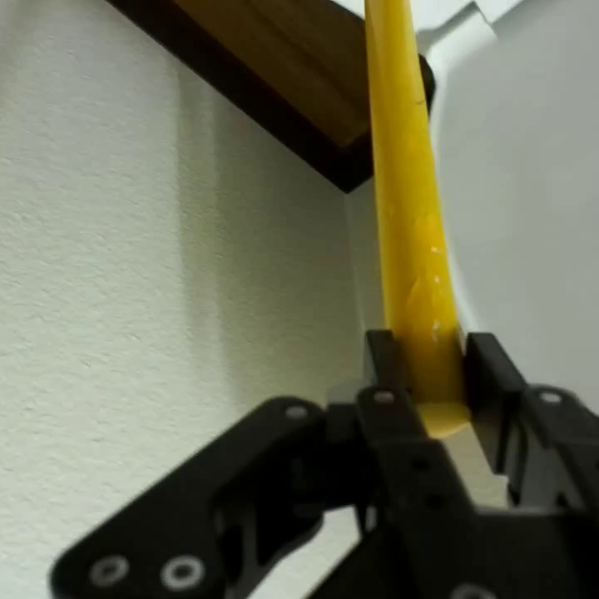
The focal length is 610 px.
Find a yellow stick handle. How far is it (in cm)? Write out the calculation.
Location: (416, 281)
Opposite edges: (377, 221), (439, 213)
Size in pixels = sqrt((439 - 377)^2 + (221 - 213)^2) = 63 px
Actual size ≈ 2.0 cm
Depth = focal length * actual size / size in pixels = 610 * 2.0 / 63 = 19.4 cm
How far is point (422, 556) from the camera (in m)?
0.075
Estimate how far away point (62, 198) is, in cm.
59.1
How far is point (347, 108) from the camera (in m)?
1.037
